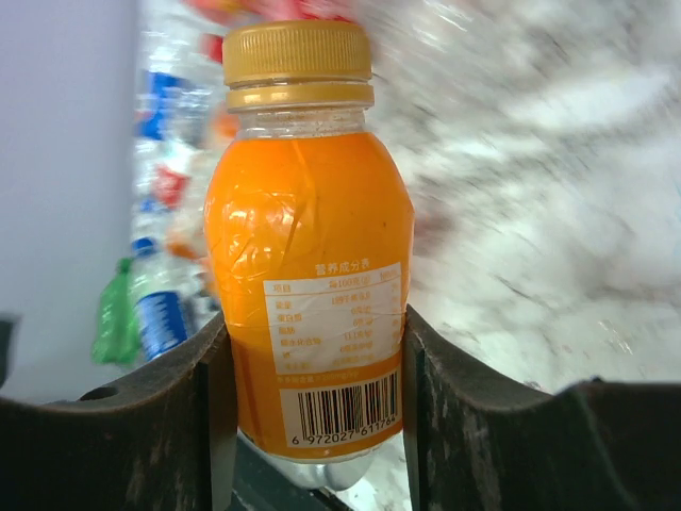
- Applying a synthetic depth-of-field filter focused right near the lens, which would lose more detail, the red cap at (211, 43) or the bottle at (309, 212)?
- The red cap
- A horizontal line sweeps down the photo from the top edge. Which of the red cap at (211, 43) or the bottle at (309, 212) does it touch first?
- The red cap
